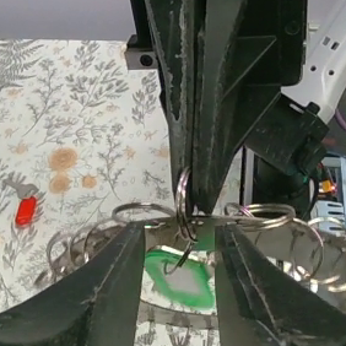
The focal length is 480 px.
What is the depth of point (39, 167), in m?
0.65
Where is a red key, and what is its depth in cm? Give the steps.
Location: (27, 211)
Edges: (22, 227), (30, 196)
Size in the image = √((30 - 22)² + (227 - 196)²) = 32 px
Physical size ≈ 4.2 cm
Depth = focal length × physical size / size in the image = 480 × 4.2 / 32 = 63.0 cm
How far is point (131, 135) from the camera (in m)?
0.67
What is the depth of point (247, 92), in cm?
19.3
